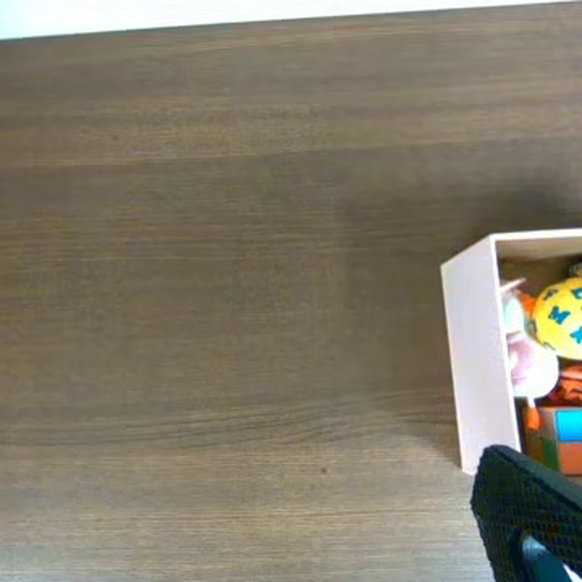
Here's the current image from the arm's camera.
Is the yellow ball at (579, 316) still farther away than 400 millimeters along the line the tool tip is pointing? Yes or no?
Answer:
No.
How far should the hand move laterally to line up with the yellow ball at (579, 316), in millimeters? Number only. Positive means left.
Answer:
-263
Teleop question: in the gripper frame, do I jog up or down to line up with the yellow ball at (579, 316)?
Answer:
down
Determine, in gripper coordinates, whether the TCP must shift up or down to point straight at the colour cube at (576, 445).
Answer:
down
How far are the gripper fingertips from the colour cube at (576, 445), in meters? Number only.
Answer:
0.420
